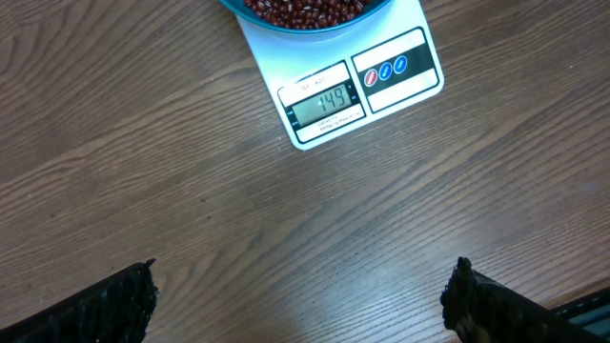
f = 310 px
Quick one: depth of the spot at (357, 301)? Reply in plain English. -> Close to 33.0cm.
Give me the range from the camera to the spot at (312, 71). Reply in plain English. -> Its depth is about 28.2cm.
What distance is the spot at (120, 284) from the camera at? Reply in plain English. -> The camera is 8.0cm from the spot at (120, 284).
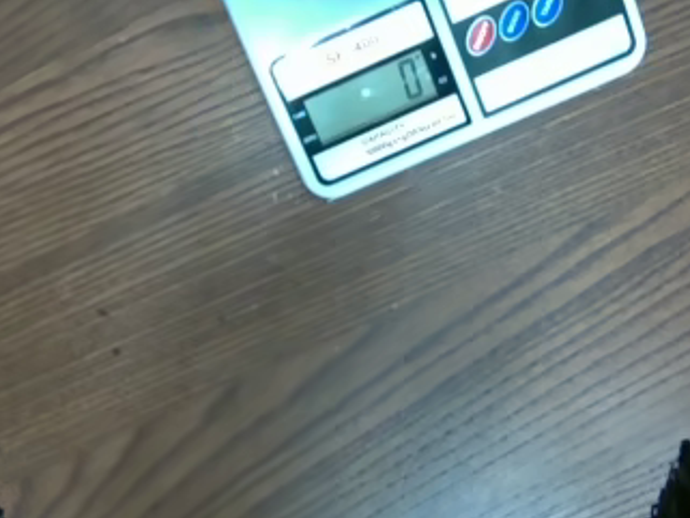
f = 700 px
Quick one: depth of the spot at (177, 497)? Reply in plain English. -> Close to 33.1cm.
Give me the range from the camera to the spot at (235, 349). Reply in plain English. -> Its depth is about 32.0cm.
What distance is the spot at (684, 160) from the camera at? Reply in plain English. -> The camera is 30.5cm from the spot at (684, 160).
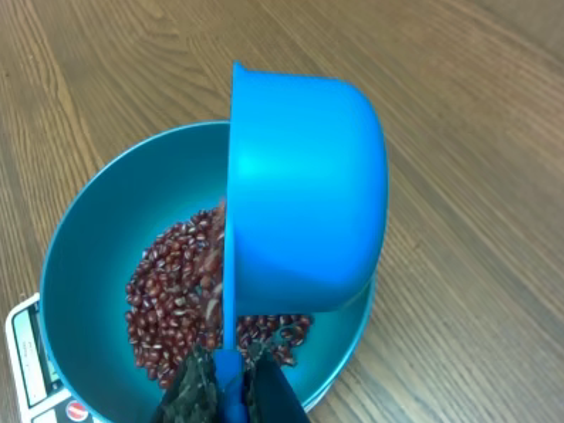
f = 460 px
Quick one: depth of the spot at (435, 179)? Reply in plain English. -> Close to 35.0cm.
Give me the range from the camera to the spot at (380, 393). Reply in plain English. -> Its depth is about 28.2cm.
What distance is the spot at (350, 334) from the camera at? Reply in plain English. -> The camera is 20.7cm from the spot at (350, 334).
